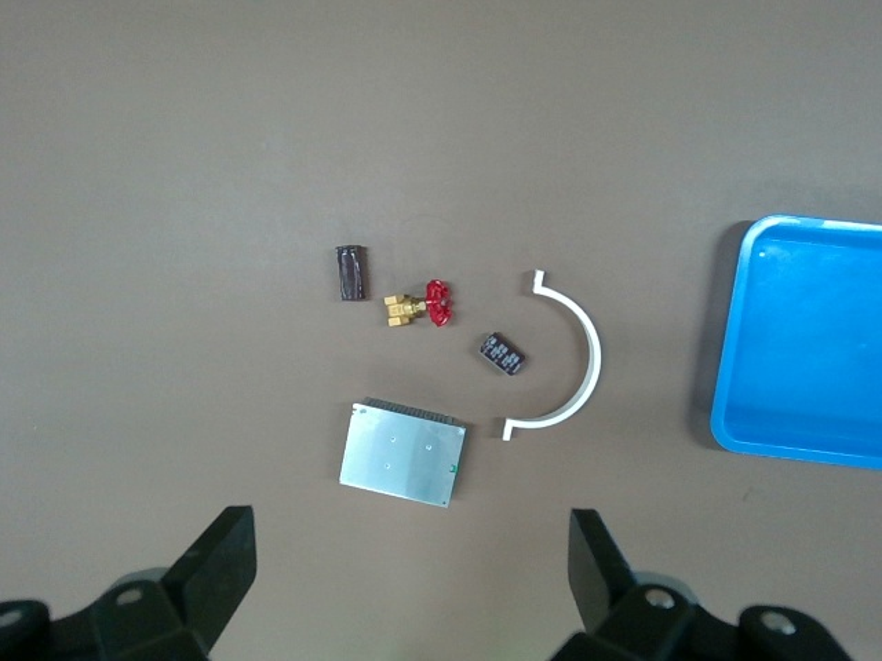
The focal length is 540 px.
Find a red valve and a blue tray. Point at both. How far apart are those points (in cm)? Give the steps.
Red valve: pixel (438, 302), depth ≈ 58.1 cm
Blue tray: pixel (797, 395), depth ≈ 61.1 cm
Difference across the image ≈ 42.6 cm
Depth difference = 61.1 - 58.1 = 3.0 cm
Distance = √(difference across the image² + depth difference²) = √(42.6² + 3.0²) = 42.7 cm
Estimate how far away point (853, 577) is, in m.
0.635
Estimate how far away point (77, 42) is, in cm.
60.8
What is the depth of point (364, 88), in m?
0.597
